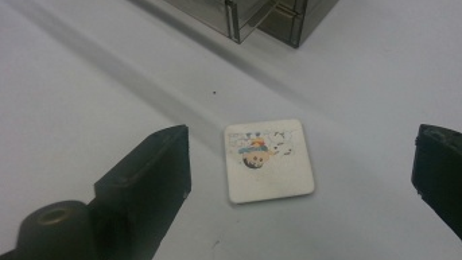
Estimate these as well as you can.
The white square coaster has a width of 57 millimeters.
